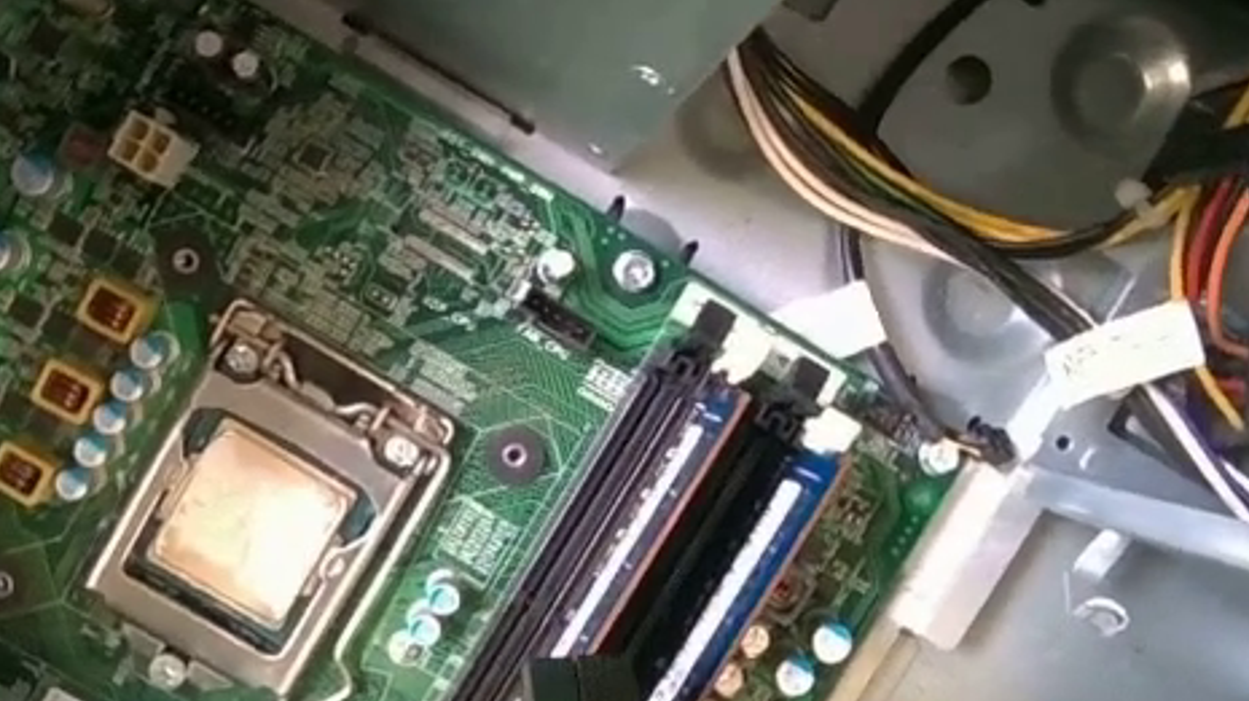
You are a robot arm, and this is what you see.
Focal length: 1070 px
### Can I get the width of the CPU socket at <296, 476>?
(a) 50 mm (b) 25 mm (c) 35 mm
(a)

